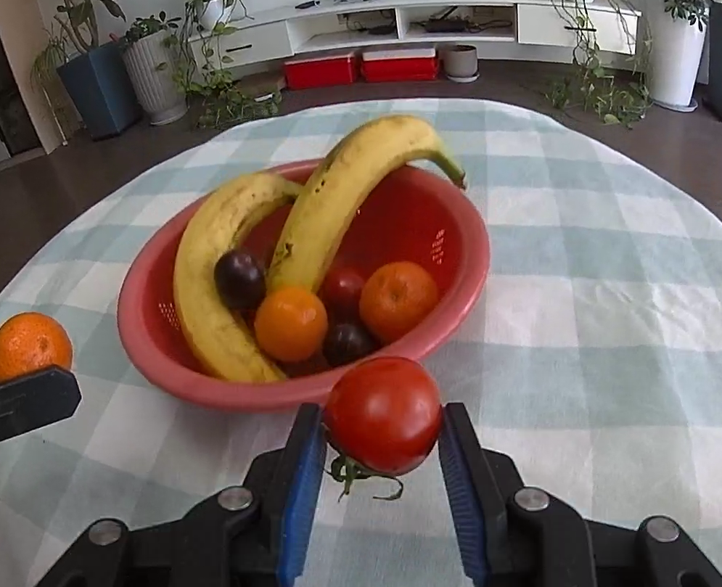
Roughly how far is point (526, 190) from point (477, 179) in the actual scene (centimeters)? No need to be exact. Roughly 4 cm.
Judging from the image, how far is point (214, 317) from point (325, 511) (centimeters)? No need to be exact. Roughly 10 cm.
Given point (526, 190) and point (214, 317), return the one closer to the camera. Point (214, 317).
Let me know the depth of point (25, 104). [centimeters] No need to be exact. Roughly 206 cm.
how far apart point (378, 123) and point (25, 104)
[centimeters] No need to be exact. Roughly 306 cm.
